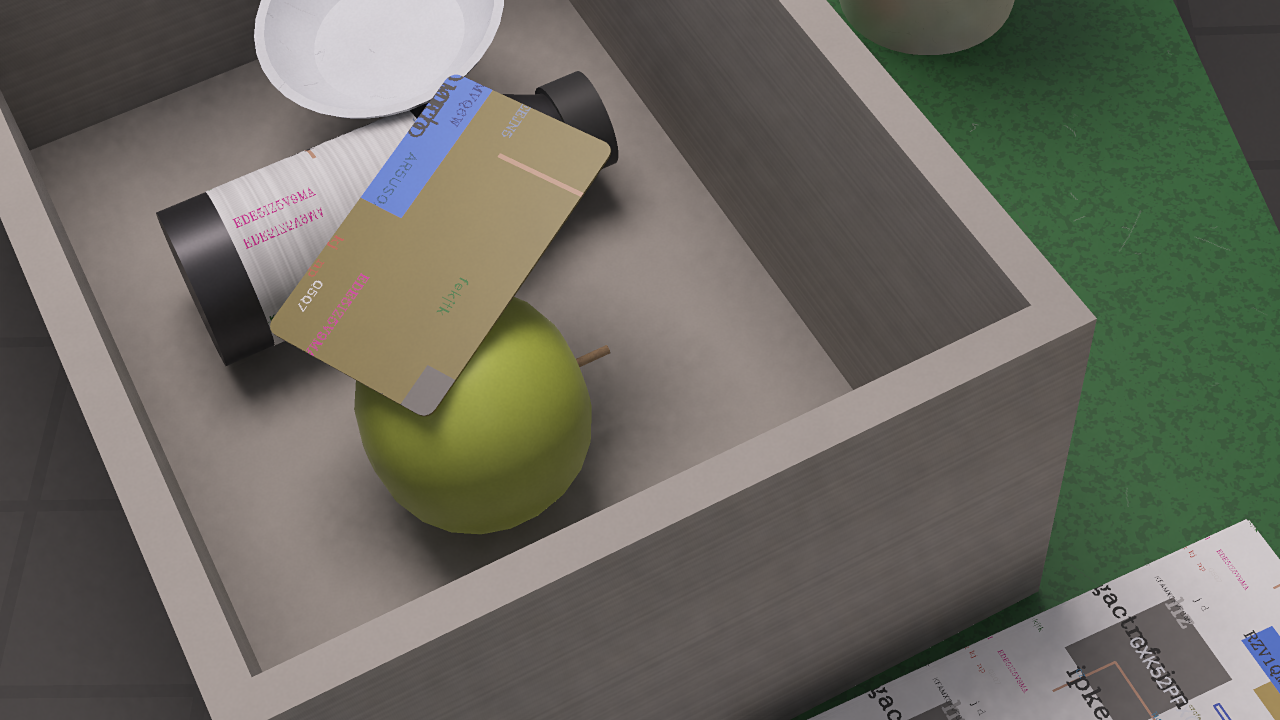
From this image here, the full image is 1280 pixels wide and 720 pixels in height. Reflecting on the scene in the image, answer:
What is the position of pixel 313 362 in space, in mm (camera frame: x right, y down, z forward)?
(-96, 1, 564)

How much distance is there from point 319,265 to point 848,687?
0.175 metres

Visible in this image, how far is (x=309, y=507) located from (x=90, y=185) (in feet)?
0.484

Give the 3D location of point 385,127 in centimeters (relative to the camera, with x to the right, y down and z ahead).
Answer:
(-7.3, -6.7, 55.3)

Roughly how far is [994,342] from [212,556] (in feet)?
0.764

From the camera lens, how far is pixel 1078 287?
565 millimetres

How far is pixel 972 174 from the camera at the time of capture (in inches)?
17.19

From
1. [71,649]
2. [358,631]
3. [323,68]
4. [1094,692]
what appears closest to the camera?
[358,631]

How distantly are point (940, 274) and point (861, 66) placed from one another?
0.053 m

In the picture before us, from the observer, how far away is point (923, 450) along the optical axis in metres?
0.417

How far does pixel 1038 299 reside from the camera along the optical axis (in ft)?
1.361

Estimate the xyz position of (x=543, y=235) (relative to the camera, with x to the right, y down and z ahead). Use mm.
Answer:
(-24, -32, 489)

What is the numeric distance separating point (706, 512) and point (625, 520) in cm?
1.7

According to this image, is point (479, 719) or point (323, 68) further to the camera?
point (323, 68)

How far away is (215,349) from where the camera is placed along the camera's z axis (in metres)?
0.569

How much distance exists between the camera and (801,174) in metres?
0.510

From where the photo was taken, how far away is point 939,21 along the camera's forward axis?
609 millimetres

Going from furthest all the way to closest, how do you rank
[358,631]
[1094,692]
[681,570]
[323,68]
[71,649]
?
[323,68]
[71,649]
[1094,692]
[681,570]
[358,631]

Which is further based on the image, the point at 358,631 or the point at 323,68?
the point at 323,68

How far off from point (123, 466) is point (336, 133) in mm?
232

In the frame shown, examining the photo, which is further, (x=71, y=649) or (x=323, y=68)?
(x=323, y=68)

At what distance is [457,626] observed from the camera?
0.378m

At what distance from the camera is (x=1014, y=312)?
42.4 centimetres
